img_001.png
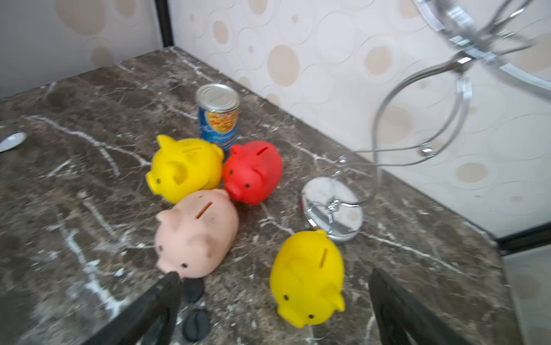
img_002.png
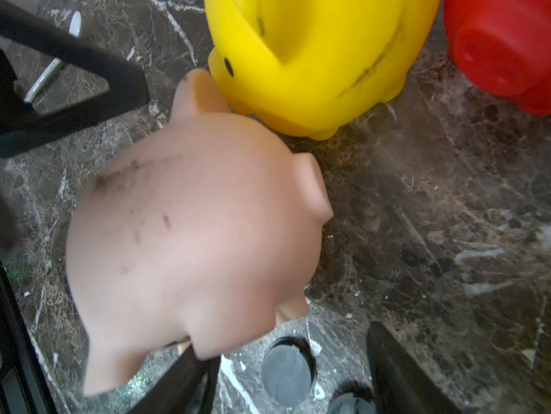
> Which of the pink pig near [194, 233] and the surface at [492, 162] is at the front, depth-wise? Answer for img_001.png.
The pink pig near [194, 233] is closer to the camera.
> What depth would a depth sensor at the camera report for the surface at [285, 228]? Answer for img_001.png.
0.381 metres.
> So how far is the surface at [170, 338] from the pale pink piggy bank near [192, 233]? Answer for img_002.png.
My estimate is 0.036 metres.
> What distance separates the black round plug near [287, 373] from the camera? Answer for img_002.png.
The camera is 0.143 metres from the black round plug near [287, 373].
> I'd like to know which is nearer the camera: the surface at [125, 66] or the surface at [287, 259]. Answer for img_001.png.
The surface at [287, 259].
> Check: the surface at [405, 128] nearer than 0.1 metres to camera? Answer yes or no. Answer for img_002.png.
no
